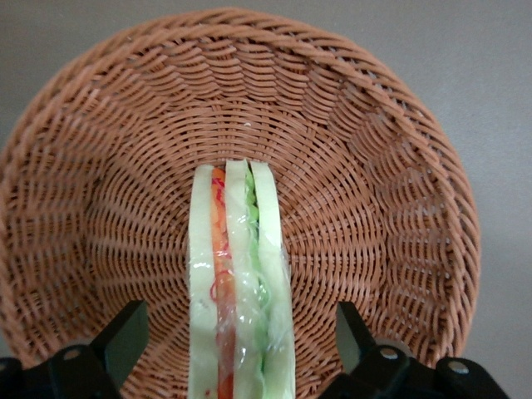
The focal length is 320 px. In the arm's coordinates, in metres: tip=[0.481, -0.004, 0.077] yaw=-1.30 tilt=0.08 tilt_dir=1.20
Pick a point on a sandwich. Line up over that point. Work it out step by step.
Sandwich: pixel (241, 282)
Going straight down, the gripper lands at: (244, 307)
Gap right in the image ≈ -0.001 m
Gap up in the image ≈ 0.017 m
Image right, in the arm's axes = (cos(yaw), sin(yaw)) = (cos(-1.30), sin(-1.30)) = (0.267, -0.964)
Image up, in the arm's axes = (-sin(yaw), cos(yaw)) = (0.964, 0.267)
Move = gap right × image right + gap up × image up = -0.001 × (0.267, -0.964) + 0.017 × (0.964, 0.267) = (0.016, 0.006) m
Target = tip + move = (0.481, -0.004) + (0.016, 0.006) = (0.497, 0.002) m
Length of the move = √(0.016² + 0.006²) = 0.017 m
Lined up to begin with (within 0.02 m)? 0.017 < 0.02, so yes
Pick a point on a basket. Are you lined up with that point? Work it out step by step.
Basket: pixel (374, 166)
Going straight down, the gripper lands at: (244, 307)
Gap right in the image ≈ 0.077 m
Gap up in the image ≈ 0.070 m
Image right, in the arm's axes = (cos(yaw), sin(yaw)) = (cos(-1.30), sin(-1.30)) = (0.267, -0.964)
Image up, in the arm's axes = (-sin(yaw), cos(yaw)) = (0.964, 0.267)
Move = gap right × image right + gap up × image up = 0.077 × (0.267, -0.964) + 0.070 × (0.964, 0.267) = (0.088, -0.056) m
Target = tip + move = (0.481, -0.004) + (0.088, -0.056) = (0.569, -0.060) m
Length of the move = √(0.088² + (-0.056)²) = 0.104 m
Lined up (within 0.02 m)? 0.104 ≥ 0.02, so no
